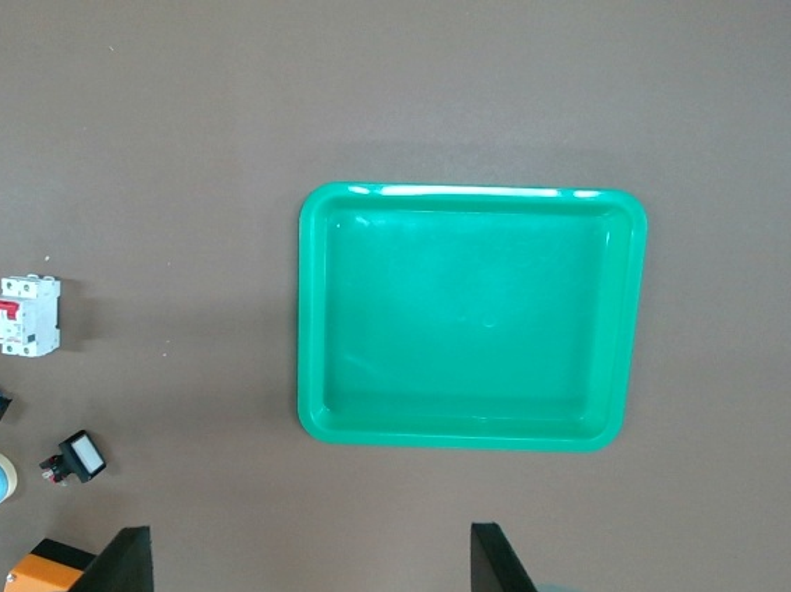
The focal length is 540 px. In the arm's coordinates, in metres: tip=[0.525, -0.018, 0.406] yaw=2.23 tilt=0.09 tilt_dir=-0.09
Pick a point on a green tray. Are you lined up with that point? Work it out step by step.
Green tray: at (470, 310)
Going straight down, the gripper lands at: (356, 324)
Gap right in the image ~ 0.118 m
Gap up in the image ~ 0.015 m
Image right, in the arm's axes = (cos(yaw), sin(yaw)) = (cos(2.23), sin(2.23)) = (-0.612, 0.790)
Image up, in the arm's axes = (-sin(yaw), cos(yaw)) = (-0.790, -0.612)
Move = gap right * image right + gap up * image up = 0.118 * (-0.612, 0.790) + 0.015 * (-0.790, -0.612) = (-0.084, 0.084) m
New position = tip + move = (0.525, -0.018) + (-0.084, 0.084) = (0.441, 0.066) m
Length of the move = sqrt((-0.084)**2 + 0.084**2) = 0.119 m
Lined up (within 0.02 m)? 0.119 >= 0.02, so no
